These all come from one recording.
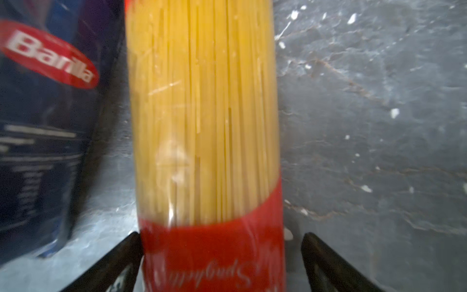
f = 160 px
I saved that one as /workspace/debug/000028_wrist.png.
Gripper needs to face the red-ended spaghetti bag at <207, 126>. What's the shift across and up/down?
Left by 0.006 m, up by 0.062 m.
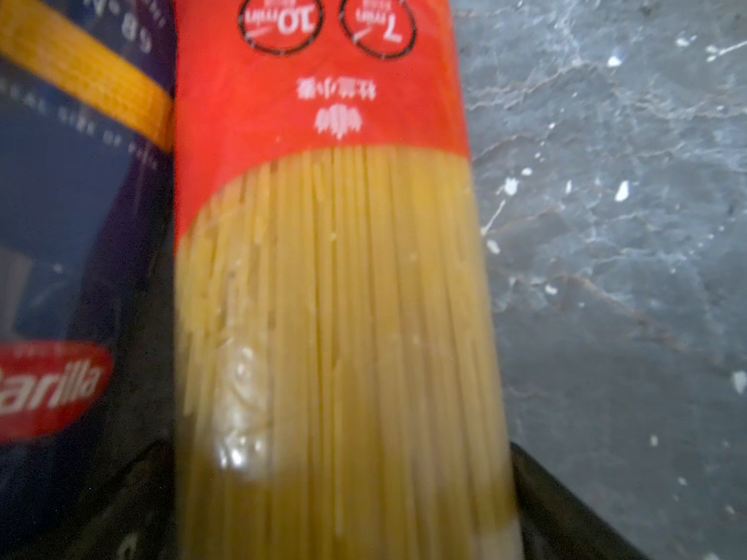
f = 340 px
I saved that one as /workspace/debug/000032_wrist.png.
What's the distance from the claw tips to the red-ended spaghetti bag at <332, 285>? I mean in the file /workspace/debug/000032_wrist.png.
0.054 m.
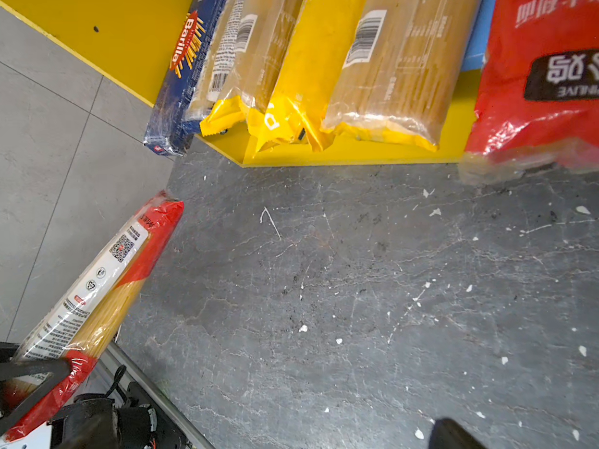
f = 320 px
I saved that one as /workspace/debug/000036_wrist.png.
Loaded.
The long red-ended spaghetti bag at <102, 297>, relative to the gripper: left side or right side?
Left.
